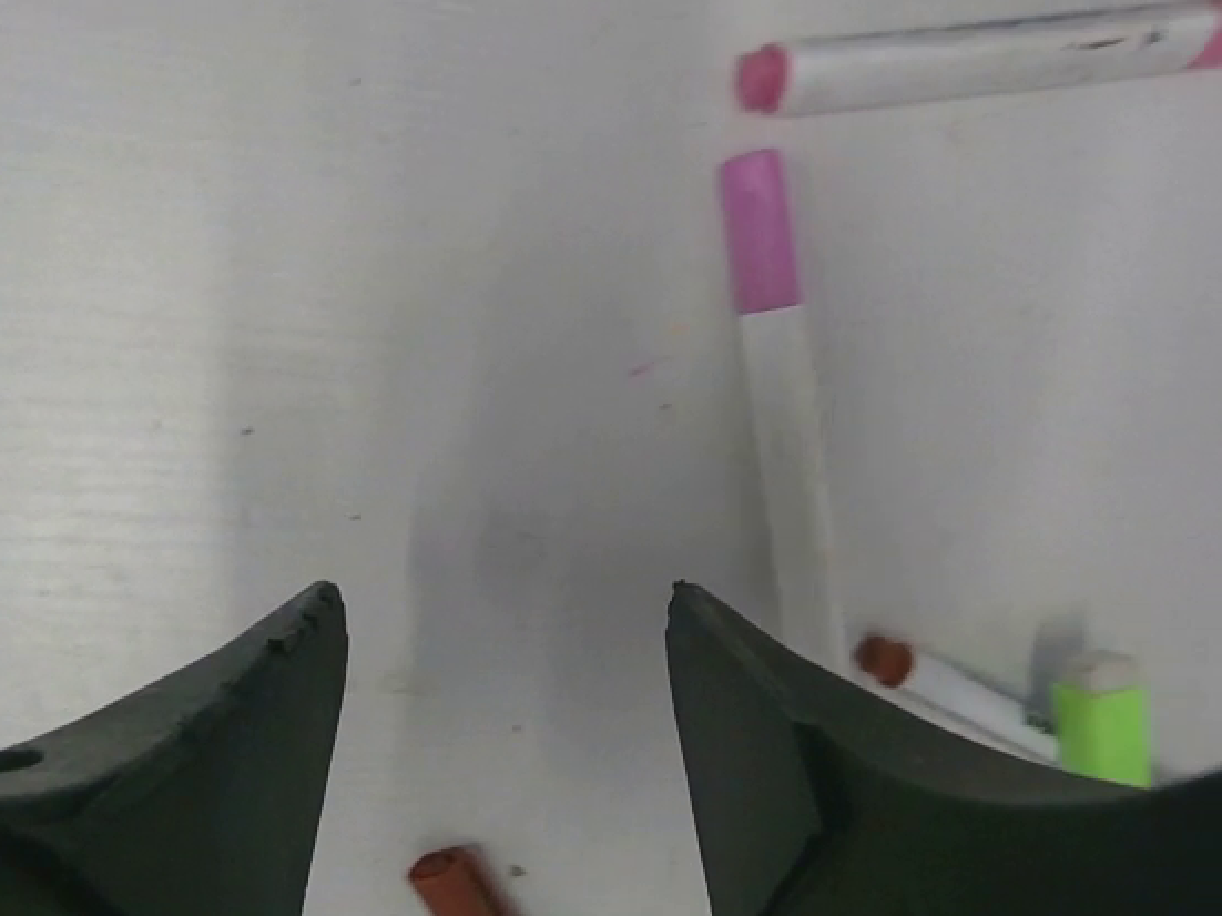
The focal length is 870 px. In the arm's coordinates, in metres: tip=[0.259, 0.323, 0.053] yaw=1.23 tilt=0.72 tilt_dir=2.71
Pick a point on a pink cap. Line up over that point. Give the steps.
Pink cap: at (750, 178)
Going straight down, the gripper lands at: (496, 557)
Offset right in the picture ≈ 0.048 m
Offset up in the picture ≈ 0.077 m
Picture right, in the arm's axes = (cos(yaw), sin(yaw)) = (cos(1.23), sin(1.23)) = (0.334, 0.942)
Picture up, in the arm's axes = (-sin(yaw), cos(yaw)) = (-0.942, 0.334)
Move = offset right × picture right + offset up × picture up = 0.048 × (0.334, 0.942) + 0.077 × (-0.942, 0.334) = (-0.057, 0.071) m
New position = tip + move = (0.259, 0.323) + (-0.057, 0.071) = (0.202, 0.394) m
Distance to move = √((-0.057)² + 0.071²) = 0.091 m
Lined up to begin with (within 0.02 m)? 0.091 ≥ 0.02, so no
